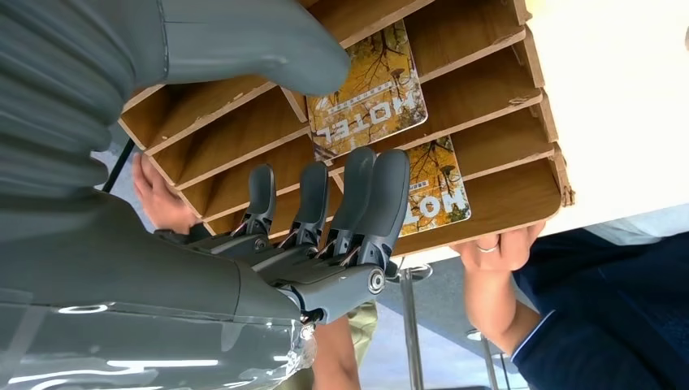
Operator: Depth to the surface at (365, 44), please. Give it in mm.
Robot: 169 millimeters.
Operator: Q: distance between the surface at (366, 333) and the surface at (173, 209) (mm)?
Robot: 542 millimeters.
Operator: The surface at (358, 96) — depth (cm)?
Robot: 16.6 centimeters.
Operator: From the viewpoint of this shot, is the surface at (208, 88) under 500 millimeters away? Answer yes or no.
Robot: Yes.
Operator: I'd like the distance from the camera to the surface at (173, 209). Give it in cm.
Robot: 61.9 centimeters.
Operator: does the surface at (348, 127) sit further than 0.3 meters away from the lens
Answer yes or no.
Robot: No.
